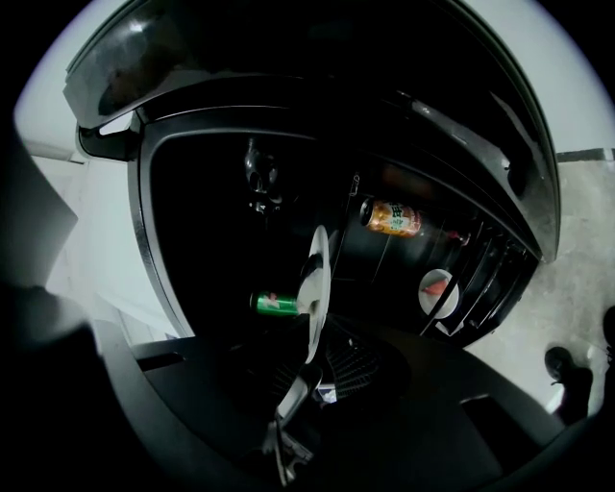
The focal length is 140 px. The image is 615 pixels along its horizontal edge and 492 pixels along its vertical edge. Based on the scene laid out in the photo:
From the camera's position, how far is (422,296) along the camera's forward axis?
387 mm

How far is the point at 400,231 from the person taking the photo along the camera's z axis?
0.239m

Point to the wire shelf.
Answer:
(353,361)

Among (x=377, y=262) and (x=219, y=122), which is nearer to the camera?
(x=219, y=122)

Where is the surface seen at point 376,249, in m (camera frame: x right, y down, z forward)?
(0.162, 0.011, 0.355)

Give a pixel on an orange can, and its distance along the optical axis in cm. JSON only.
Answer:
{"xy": [392, 220], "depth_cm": 22.9}

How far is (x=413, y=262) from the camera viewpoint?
0.389 metres

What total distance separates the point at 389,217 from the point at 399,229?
3.0cm

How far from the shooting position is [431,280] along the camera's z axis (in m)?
0.368

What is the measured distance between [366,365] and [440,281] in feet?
1.409

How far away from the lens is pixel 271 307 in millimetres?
266

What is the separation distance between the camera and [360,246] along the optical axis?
1.131 feet

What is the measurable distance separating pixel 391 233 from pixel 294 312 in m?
0.239

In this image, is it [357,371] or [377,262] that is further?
[377,262]

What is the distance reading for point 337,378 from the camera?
7.3 cm

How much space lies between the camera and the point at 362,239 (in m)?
0.339

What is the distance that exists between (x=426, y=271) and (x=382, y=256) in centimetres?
19.9

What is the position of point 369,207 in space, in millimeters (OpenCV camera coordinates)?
(101, -68, 246)
